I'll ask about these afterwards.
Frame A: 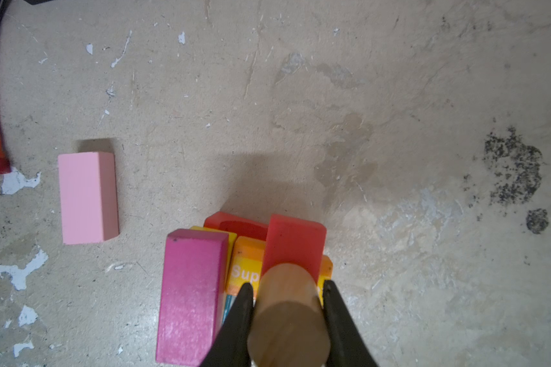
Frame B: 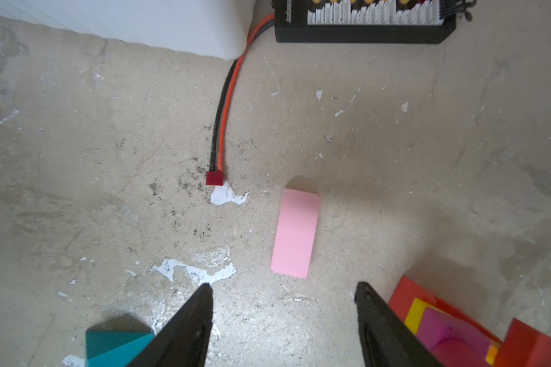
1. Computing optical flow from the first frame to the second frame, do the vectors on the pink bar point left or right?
right
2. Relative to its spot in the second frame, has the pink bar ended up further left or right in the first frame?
left
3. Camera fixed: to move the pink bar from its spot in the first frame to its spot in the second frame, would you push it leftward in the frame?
no
